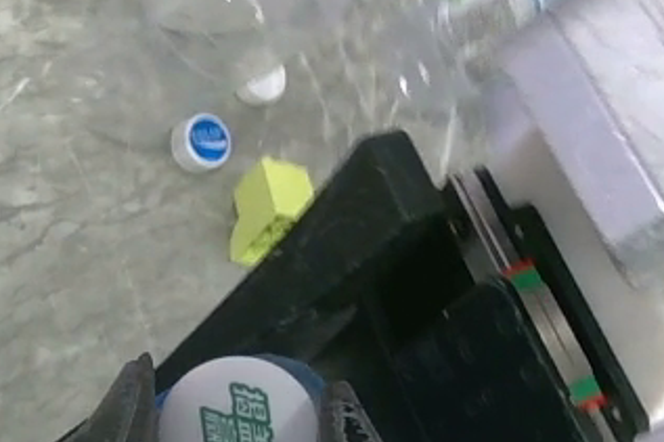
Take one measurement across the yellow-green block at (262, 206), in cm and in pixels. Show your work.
Physical size ≈ 5.7 cm
Edge pixels: (231, 245), (296, 166)
Size in pixels = √((296 - 231)² + (245 - 166)²) = 102 px
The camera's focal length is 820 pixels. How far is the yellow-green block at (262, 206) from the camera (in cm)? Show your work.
Depth = focal length × physical size / size in pixels = 820 × 5.7 / 102 = 45.8 cm
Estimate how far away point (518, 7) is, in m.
0.450
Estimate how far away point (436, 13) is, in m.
0.493
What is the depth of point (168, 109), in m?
0.447
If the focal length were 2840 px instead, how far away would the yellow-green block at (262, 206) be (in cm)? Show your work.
Depth = focal length × physical size / size in pixels = 2840 × 5.7 / 102 = 158.7 cm
